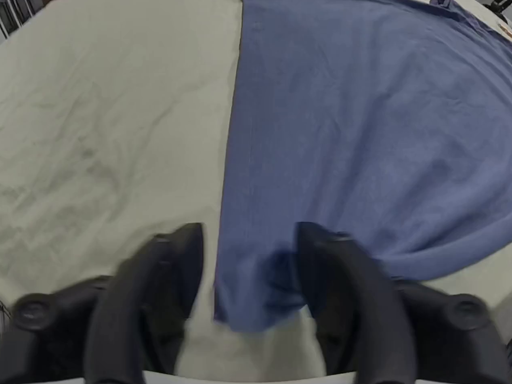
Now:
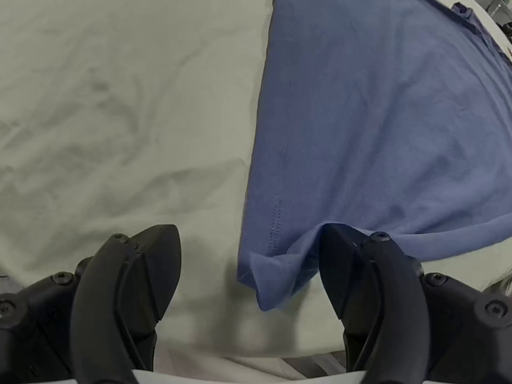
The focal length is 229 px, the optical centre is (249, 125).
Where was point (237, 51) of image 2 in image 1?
[206, 101]
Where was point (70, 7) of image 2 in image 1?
[61, 80]
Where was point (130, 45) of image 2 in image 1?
[112, 111]
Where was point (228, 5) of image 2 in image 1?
[197, 58]
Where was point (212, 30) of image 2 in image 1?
[182, 86]
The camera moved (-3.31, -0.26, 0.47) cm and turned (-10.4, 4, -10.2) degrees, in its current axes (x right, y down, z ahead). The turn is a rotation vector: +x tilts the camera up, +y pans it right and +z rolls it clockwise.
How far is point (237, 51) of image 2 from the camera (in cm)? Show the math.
Match in image 1: (206, 101)
Lens distortion: small
Without the rotation = (206, 101) rotated by (10.4, -4, 10.2) degrees = (196, 48)
Parallax in x = 196 - 237 = -41 px
Pixels from centre = 196 - 249 = -53 px
Depth = (focal length · move right - pixels from centre · move ahead) / parallax = (229 · (-3.31) - (-53) · 0.47) / (-41) = (-757.99 - (-24.91)) / (-41) = -733.08 / (-41) = 17.9 cm
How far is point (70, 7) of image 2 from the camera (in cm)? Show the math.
Match in image 1: (61, 80)
Lens distortion: too large to triangulate
Estimated depth ≈ 18.2 cm
